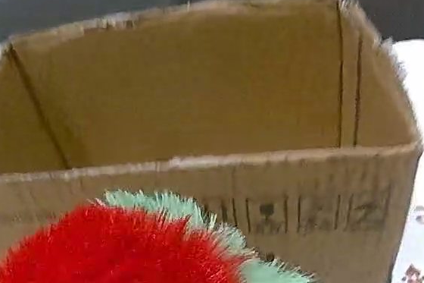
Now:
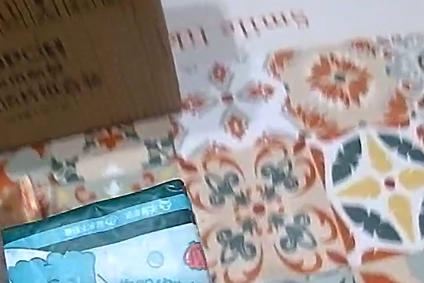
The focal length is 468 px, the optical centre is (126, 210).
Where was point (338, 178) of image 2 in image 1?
out of view
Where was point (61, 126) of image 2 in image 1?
out of view
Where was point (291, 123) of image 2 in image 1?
out of view
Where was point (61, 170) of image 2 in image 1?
out of view
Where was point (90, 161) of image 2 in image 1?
out of view
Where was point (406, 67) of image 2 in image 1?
out of view
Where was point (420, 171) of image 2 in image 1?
out of view
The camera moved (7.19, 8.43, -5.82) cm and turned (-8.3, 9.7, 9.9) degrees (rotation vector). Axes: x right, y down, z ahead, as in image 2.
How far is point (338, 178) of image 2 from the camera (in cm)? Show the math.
Match in image 1: out of view, so can't triangulate
Depth ≈ 28.2 cm
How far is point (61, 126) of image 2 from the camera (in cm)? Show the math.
Match in image 1: out of view, so can't triangulate
Depth ≈ 33.9 cm
